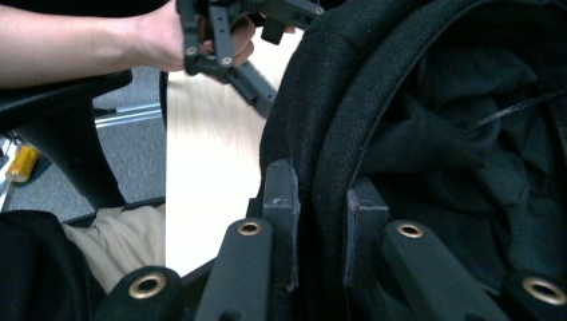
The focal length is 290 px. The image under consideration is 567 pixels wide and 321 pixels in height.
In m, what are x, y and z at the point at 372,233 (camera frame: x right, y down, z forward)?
(0.022, 0.018, 0.072)

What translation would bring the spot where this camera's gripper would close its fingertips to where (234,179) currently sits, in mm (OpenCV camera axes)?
(-60, 14, 195)

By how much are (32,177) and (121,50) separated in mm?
1344

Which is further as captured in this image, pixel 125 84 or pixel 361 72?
pixel 125 84

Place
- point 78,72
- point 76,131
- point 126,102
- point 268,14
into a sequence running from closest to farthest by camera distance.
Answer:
point 268,14 < point 78,72 < point 76,131 < point 126,102

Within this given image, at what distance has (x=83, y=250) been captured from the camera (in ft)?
1.168

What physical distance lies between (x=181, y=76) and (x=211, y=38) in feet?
0.712

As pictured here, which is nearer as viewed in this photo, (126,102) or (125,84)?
(125,84)

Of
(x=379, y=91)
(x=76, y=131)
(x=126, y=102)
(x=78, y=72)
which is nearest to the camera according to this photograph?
(x=379, y=91)

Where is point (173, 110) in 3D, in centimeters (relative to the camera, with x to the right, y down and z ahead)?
(-13.8, -6.3, 36.4)

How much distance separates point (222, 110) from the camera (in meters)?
0.361

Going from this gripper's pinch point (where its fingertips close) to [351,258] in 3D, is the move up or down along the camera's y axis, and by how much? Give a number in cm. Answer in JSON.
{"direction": "down", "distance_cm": 1.9}

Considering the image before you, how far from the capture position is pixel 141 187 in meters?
1.086

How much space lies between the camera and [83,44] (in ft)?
0.915

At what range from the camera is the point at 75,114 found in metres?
0.385

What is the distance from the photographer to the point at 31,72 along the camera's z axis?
0.299 metres

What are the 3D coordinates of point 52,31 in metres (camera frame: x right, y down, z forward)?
(-0.222, -0.124, 0.278)

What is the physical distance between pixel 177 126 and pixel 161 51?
0.374 ft

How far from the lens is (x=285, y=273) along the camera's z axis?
0.247 feet

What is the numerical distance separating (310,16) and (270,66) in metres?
0.194

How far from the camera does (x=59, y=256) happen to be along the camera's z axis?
316mm

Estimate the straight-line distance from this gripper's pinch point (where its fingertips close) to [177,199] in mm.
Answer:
220

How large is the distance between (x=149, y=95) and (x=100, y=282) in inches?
44.79

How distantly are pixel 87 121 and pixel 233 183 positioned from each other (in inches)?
10.23

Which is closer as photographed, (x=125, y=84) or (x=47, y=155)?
(x=125, y=84)

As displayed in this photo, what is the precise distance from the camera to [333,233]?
0.259ft

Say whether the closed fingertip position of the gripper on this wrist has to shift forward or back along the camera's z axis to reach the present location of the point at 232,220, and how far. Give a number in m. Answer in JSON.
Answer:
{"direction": "forward", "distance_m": 0.170}
